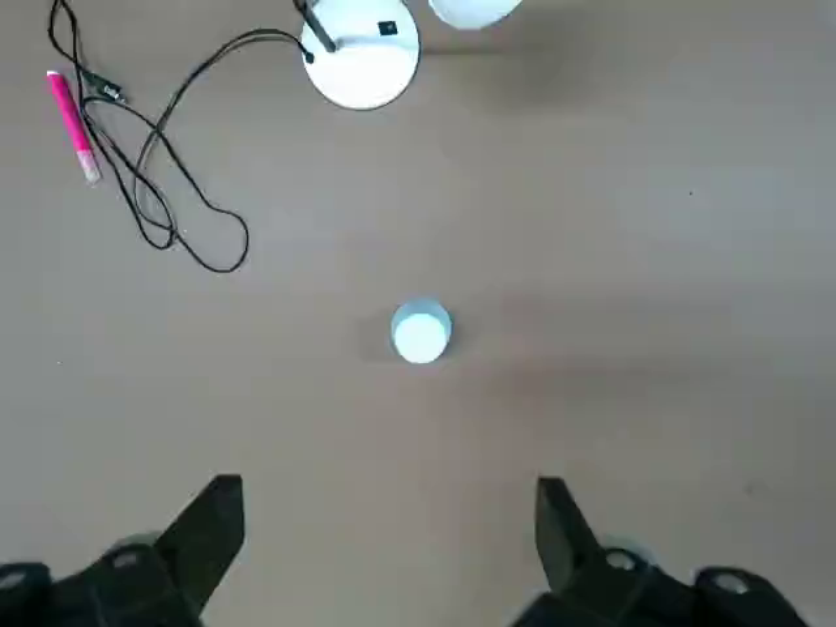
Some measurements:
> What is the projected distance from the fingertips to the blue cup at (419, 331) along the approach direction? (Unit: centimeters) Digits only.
40.4
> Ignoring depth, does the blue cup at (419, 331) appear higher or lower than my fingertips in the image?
higher
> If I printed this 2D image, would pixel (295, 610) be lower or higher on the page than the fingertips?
lower
